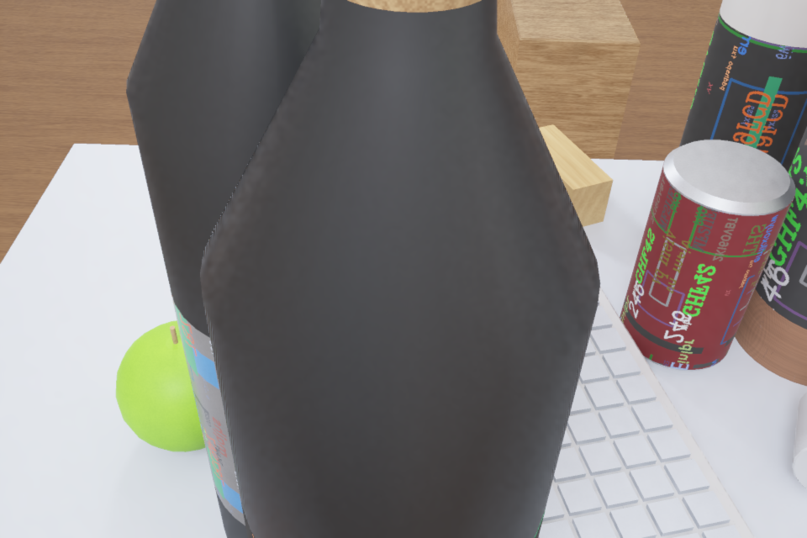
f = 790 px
Q1. Taking 0.18 m as the threshold, is the can at [704, 250] beyond it from the camera?
A1. yep

Q2. Work out whether the spot at [25, 440] or the spot at [614, 273] is the more distant one.
A2. the spot at [614, 273]

Q3. Depth of the spot at [432, 197] from the viewer? Round it.
A3. 0.14 m

Q4. how far is it the can at [704, 250] to the spot at [432, 197]
Round it.
A4. 0.31 m

